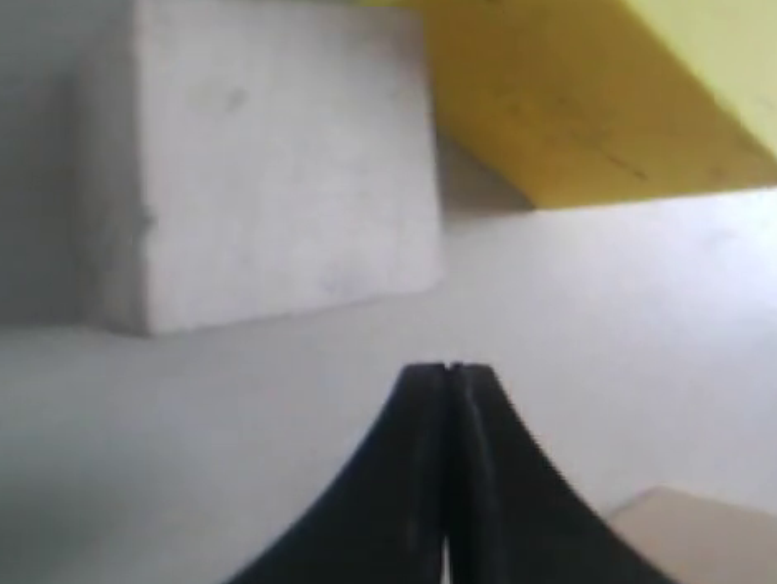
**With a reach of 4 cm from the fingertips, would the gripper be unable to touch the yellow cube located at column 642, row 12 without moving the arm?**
yep

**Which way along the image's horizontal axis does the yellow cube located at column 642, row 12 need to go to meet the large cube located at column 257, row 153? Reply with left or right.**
left

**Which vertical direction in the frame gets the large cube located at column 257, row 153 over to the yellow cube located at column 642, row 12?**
up

